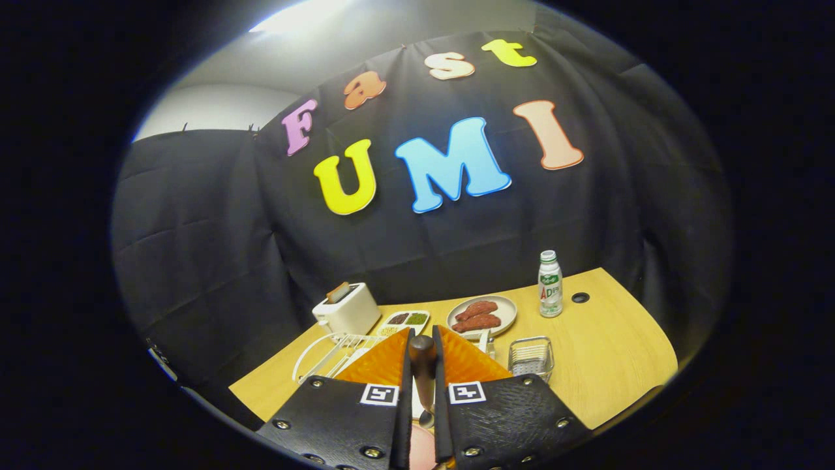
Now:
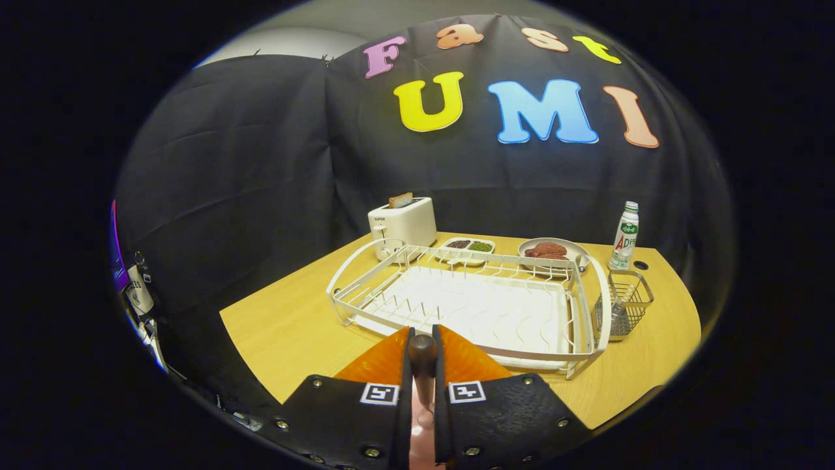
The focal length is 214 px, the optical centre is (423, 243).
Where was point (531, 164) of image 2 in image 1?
[450, 228]
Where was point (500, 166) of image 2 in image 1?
[421, 236]
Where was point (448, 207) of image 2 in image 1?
[386, 284]
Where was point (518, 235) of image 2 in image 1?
[455, 296]
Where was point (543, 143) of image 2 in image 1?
[456, 203]
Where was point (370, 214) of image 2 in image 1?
[314, 311]
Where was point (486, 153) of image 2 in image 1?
[406, 225]
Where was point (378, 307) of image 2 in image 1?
hidden
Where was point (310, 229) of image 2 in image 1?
[276, 314]
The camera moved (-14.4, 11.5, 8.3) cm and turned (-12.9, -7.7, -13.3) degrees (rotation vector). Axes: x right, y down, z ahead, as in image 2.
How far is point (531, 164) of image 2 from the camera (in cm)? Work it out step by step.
Same point in image 1: (450, 228)
Lens distortion: too large to triangulate
Depth ≈ 60.4 cm
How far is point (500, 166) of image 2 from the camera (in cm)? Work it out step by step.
Same point in image 1: (421, 236)
Lens distortion: too large to triangulate
Depth ≈ 66.1 cm
